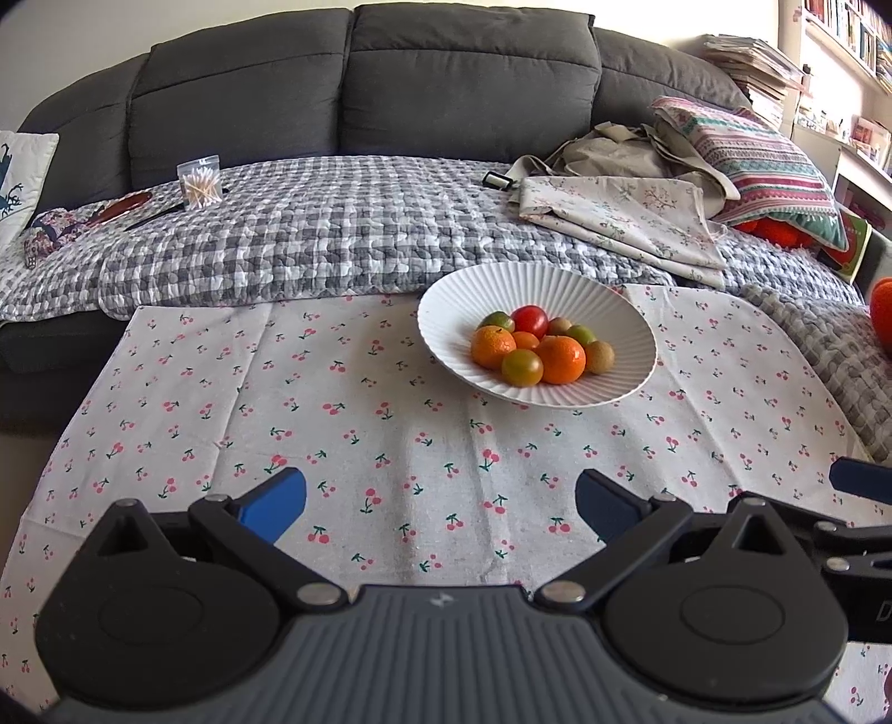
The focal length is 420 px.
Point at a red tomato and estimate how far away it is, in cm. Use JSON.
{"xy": [530, 321], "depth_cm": 36.8}
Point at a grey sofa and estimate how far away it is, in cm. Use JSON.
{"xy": [446, 84], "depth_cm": 74.5}
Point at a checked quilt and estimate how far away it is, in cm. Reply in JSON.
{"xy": [335, 234], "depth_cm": 44.9}
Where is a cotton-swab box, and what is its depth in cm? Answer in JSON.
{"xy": [199, 184], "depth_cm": 52.1}
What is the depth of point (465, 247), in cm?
46.0
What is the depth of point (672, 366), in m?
0.38
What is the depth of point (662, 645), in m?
0.04
